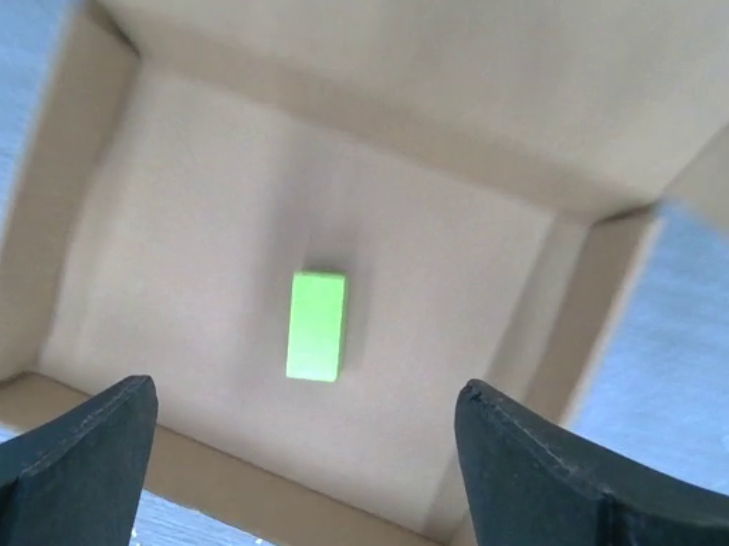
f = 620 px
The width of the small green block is 2.5 centimetres.
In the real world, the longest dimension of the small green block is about 5.0 centimetres.
